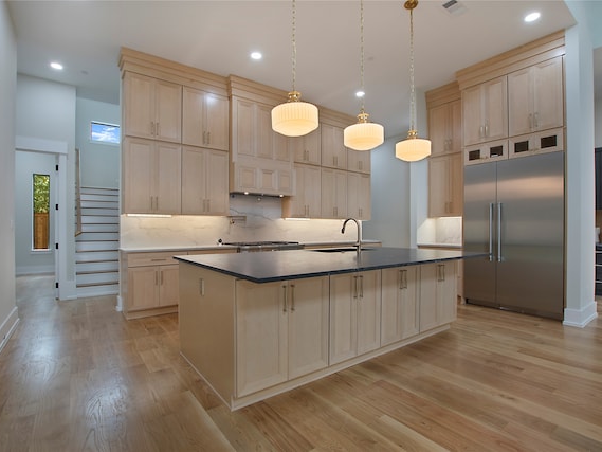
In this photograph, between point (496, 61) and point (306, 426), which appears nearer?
point (306, 426)

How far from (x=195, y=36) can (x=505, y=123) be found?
13.8 ft

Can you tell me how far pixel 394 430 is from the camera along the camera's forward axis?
5.88 ft

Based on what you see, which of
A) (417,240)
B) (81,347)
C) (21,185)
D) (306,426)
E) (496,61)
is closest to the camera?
(306,426)

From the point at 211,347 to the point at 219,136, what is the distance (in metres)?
3.53

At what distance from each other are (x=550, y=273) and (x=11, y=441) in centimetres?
523

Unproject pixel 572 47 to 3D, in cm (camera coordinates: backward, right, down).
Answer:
(-376, 321, -211)

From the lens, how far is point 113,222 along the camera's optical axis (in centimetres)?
648

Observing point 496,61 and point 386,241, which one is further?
point 386,241

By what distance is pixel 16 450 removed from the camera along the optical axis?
5.22 ft

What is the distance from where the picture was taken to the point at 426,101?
5544 millimetres

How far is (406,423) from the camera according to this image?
185 cm

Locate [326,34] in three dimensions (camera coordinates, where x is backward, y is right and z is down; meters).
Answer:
(-3.82, 0.31, -2.32)

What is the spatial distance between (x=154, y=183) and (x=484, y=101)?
481 centimetres

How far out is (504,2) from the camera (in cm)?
332

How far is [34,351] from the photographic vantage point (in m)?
2.87

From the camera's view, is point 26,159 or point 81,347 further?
point 26,159

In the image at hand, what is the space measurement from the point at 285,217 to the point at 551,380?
4.33 meters

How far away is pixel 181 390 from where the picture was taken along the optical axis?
7.29ft

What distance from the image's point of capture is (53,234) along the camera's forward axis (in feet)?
25.4

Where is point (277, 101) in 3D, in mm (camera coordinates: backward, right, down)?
(-5351, -399, -2125)

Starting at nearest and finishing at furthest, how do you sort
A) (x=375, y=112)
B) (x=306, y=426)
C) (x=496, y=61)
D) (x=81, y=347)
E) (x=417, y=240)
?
(x=306, y=426), (x=81, y=347), (x=496, y=61), (x=417, y=240), (x=375, y=112)

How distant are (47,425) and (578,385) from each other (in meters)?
3.52
